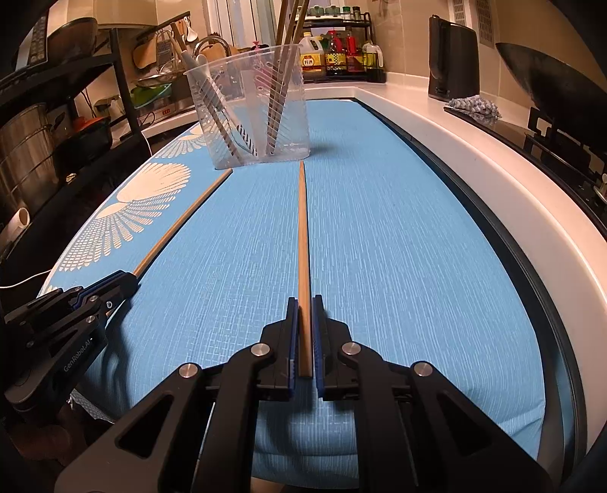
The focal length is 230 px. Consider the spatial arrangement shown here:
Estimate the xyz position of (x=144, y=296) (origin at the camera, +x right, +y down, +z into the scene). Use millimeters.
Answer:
(-122, 37, 146)

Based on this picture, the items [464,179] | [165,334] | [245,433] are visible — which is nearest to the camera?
[245,433]

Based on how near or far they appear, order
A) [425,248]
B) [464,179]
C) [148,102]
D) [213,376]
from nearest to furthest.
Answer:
[213,376] → [425,248] → [464,179] → [148,102]

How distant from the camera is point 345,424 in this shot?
0.08 m

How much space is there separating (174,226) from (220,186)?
7.8 centimetres

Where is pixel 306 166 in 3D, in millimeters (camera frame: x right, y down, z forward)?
(4, -98, 269)

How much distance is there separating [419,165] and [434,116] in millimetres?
92

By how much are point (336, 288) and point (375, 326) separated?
3.4 centimetres

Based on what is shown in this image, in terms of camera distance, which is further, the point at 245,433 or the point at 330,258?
the point at 330,258

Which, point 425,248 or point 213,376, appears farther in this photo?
point 425,248

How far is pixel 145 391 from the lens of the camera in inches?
3.67

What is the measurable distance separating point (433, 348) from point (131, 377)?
17.9 centimetres

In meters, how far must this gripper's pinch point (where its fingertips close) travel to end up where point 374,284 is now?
0.05

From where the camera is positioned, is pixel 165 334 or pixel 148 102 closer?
pixel 165 334

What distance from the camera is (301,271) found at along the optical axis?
15.0 cm

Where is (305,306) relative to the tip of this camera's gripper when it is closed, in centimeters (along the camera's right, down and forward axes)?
(0.0, -0.4, -0.1)

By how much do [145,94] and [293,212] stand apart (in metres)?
1.27

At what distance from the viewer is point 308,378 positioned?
0.10 m

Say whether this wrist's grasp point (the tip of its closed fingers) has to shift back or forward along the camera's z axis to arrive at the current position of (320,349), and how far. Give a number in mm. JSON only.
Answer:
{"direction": "back", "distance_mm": 48}

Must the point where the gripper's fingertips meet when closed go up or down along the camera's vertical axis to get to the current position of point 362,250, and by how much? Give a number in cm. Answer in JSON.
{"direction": "up", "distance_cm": 3.5}

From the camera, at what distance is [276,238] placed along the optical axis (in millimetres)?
177

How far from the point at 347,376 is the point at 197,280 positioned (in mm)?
125

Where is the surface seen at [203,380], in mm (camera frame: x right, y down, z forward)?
(-33, 45, 64)

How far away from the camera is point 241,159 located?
0.966ft

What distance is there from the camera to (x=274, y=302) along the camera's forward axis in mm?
136

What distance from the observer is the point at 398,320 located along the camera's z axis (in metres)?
0.12

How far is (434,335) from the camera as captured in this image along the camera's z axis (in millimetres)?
108
